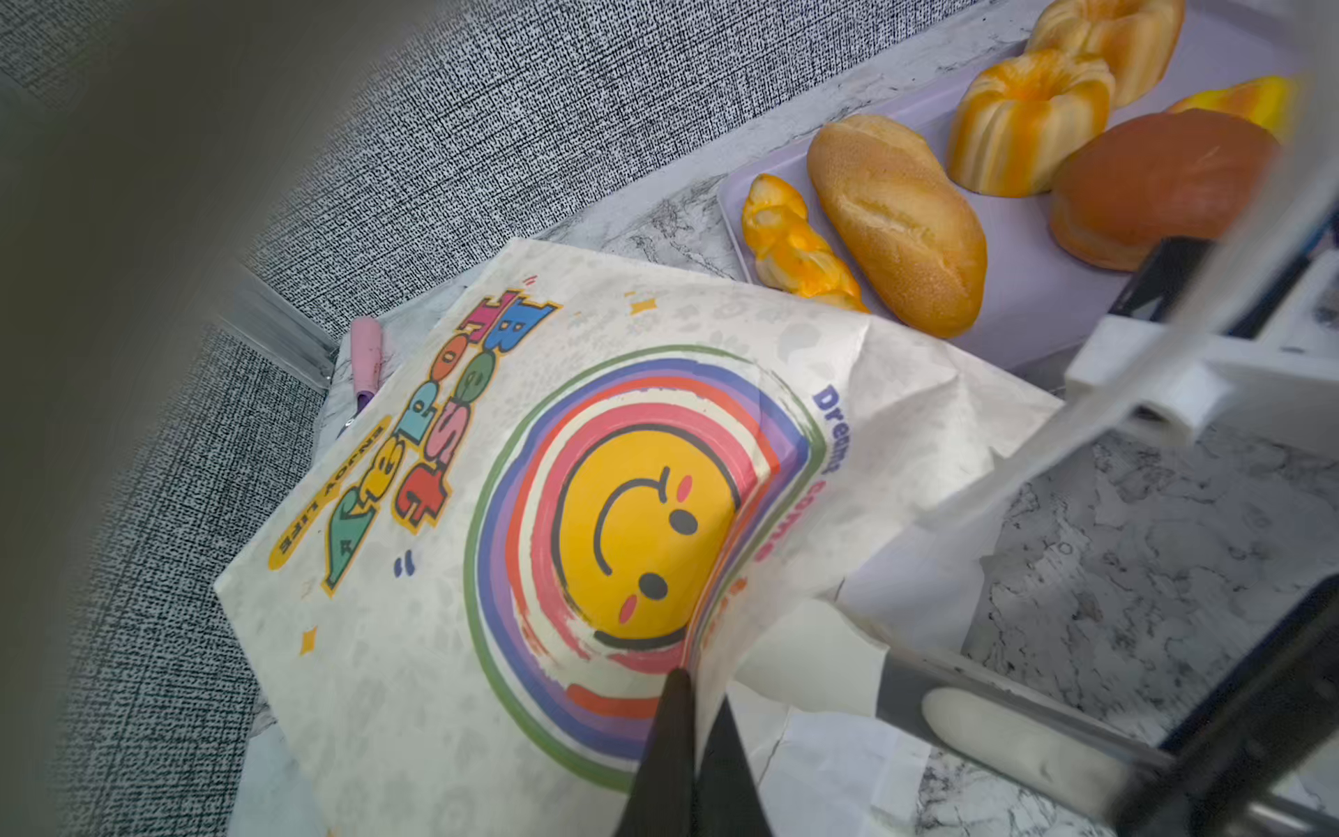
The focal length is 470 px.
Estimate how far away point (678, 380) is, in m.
0.143
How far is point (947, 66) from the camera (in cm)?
41.9
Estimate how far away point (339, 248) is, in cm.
48.9
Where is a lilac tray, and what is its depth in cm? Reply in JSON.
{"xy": [1048, 298], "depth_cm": 27.5}
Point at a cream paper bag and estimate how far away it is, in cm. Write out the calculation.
Pixel: (648, 446)
Opposite edges: (310, 777), (809, 302)
Apparent size = √((809 - 310)² + (777 - 302)²) = 689 px
Actual size ≈ 20.7 cm
Distance from the camera = focal length · actual size / apparent size = 470 · 20.7 / 689 = 14.1 cm
